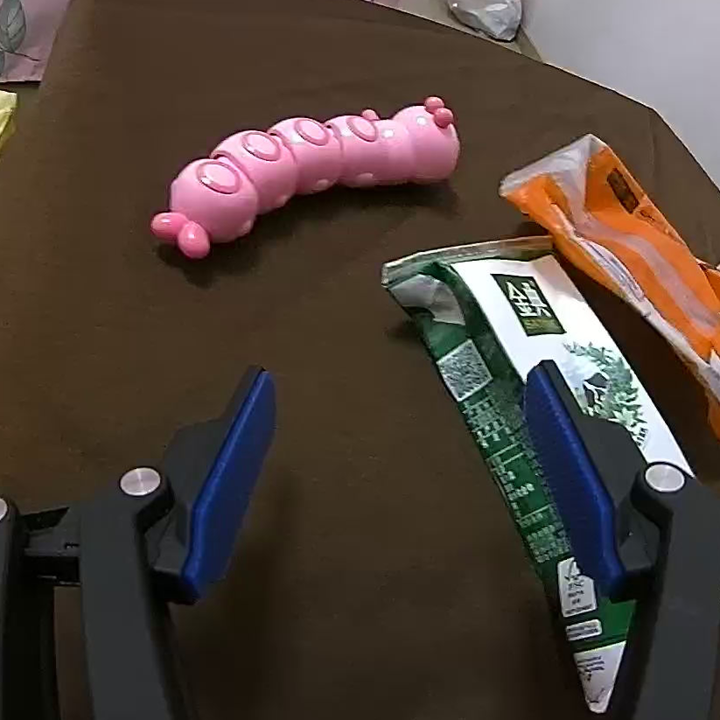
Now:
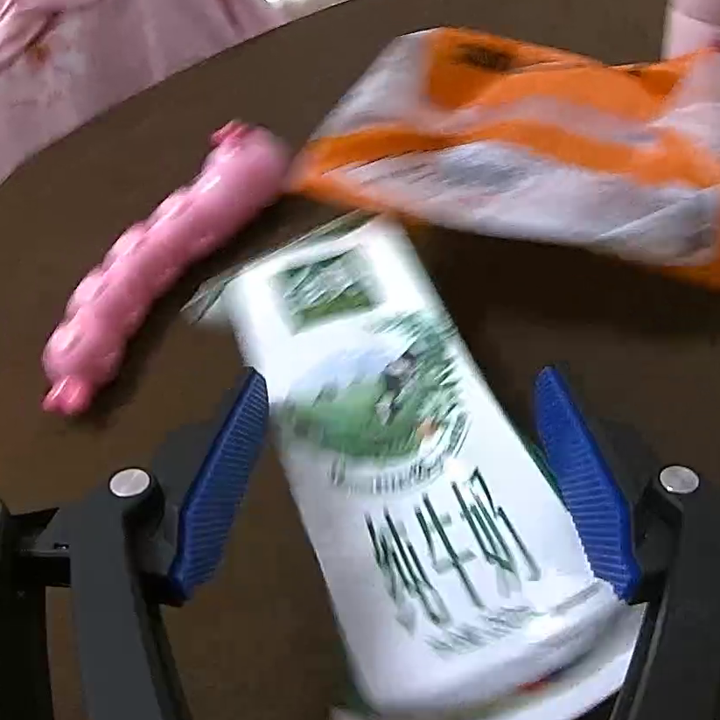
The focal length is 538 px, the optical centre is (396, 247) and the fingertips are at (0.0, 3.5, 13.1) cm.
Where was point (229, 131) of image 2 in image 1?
[433, 107]
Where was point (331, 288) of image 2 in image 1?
[536, 305]
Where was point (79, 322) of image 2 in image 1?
[230, 172]
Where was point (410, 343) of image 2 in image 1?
[599, 369]
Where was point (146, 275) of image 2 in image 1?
[306, 172]
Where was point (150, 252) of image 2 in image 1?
[321, 156]
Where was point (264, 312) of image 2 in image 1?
[495, 304]
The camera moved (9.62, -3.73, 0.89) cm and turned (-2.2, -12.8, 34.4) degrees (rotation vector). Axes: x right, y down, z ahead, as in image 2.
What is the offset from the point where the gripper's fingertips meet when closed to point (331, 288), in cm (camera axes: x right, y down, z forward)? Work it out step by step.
Same point in image 1: (536, 305)
Lens distortion: small
With the camera's turn undone = (536, 305) rotated by (2.2, 12.8, -34.4) degrees = (670, 155)
Parallax in x = 670 - 331 = 339 px
Pixels from centre = 670 - 396 = 274 px
Depth = (focal length × move right - pixels from centre × move ahead) / parallax = (538 × 9.62 - 274 × 0.89) / 339 = (5175.56 - 243.86) / 339 = 4931.7 / 339 = 14.5 cm
Right of the camera = (x - centre x) × depth / focal length = (331 - 396) × 14.5 / 538 = -1.8 cm
Down from the camera = (y - centre y) × depth / focal length = (288 - 247) × 14.5 / 538 = 1.1 cm
Offset = (right, down, depth) - fingertips = (-1.8, 1.1, 14.5) - (0.0, 3.5, 13.1) = (-1.8, -2.4, 1.4) cm
Would closing now pinch that exact spot? no
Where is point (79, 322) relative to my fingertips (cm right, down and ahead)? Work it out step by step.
Same point in image 1: (230, 172)
Lens distortion: too large to triangulate
Depth by eye ≈ 17.6 cm
Right of the camera ≈ -12.0 cm
Down from the camera ≈ 2.8 cm
Offset = (right, down, depth) - fingertips = (-12.0, 2.8, 17.6) - (0.0, 3.5, 13.1) = (-12.0, -0.7, 4.5) cm
Would closing now pinch that exact spot? no
